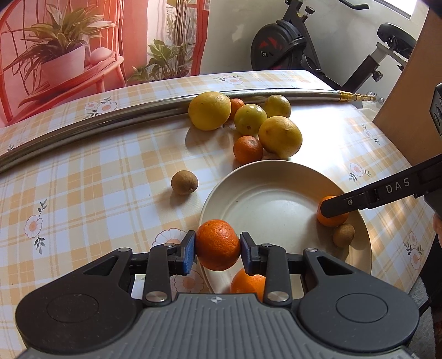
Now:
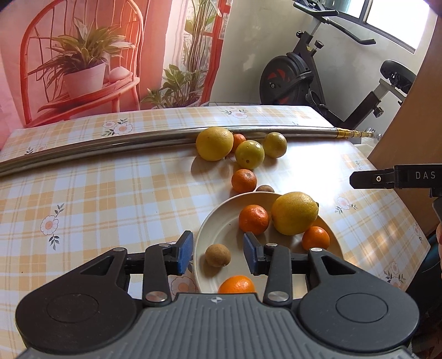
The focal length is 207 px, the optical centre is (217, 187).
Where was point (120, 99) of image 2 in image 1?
[104, 80]
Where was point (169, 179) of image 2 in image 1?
[161, 155]
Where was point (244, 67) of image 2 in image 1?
[233, 37]
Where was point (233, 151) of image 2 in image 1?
[231, 118]
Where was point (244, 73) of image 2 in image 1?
[234, 43]
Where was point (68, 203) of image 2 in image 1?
[51, 197]
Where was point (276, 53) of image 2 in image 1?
[266, 22]
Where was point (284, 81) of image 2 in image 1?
[276, 48]
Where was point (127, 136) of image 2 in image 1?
[111, 113]
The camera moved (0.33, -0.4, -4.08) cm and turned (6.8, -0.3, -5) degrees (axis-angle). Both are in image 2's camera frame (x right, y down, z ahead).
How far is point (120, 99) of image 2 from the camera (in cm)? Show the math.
Match in image 1: (104, 80)
Lens distortion: too large to triangulate
Depth ≈ 60.2 cm
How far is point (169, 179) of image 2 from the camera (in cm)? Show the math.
Match in image 1: (161, 155)
Lens distortion: small
Without the rotation = (161, 155) rotated by (-6.8, 0.3, 5) degrees = (165, 175)
Shift in x = 165 - 169 = -4 px, too small to triangulate
Depth ≈ 29.9 cm
